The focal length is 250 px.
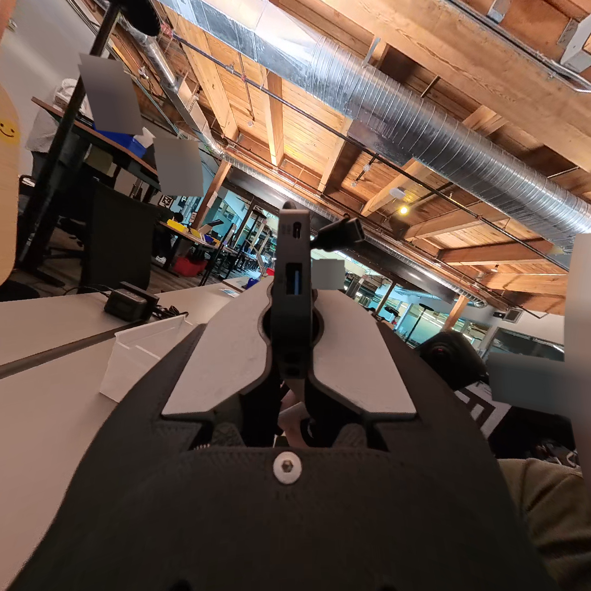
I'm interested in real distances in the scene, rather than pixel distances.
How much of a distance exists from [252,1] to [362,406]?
122.77 inches

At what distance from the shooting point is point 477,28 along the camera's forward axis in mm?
1686

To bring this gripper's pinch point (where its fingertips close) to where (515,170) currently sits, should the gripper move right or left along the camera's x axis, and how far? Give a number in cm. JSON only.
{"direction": "right", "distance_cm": 194.2}

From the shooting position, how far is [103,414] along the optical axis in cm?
35.5

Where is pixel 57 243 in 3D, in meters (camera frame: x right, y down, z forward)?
(-2.441, -0.529, 2.542)

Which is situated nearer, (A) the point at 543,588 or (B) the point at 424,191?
(A) the point at 543,588

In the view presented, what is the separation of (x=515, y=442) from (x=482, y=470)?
0.94 meters

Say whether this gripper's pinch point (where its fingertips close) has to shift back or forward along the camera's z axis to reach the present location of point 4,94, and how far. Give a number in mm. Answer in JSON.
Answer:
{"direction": "forward", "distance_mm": 121}

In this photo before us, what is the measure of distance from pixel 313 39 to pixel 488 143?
1703mm

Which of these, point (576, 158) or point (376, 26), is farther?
point (576, 158)

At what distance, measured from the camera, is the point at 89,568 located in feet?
0.13

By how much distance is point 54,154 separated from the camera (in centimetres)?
142.1

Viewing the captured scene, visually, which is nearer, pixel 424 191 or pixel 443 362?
pixel 443 362

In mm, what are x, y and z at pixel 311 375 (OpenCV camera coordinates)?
(5, 24, 73)

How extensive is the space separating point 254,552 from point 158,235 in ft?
16.45

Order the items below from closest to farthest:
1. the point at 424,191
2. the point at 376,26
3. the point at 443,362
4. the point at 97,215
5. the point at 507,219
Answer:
1. the point at 443,362
2. the point at 97,215
3. the point at 376,26
4. the point at 507,219
5. the point at 424,191

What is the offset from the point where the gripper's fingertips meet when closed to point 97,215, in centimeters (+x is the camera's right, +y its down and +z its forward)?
(-63.7, -24.8, 65.5)

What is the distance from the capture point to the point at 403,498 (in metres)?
0.05

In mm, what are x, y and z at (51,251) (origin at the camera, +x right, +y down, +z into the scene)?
(-2319, -422, 2354)

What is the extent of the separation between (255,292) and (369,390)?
0.208 ft

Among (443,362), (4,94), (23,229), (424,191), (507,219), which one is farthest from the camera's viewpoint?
(424,191)

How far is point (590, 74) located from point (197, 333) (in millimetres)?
3136

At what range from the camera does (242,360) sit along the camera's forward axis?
0.257 ft

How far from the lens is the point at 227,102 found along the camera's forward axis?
4.97 metres

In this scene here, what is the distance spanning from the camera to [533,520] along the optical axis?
29.2 centimetres

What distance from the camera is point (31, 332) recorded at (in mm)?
429

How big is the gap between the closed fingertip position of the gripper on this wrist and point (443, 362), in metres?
0.15
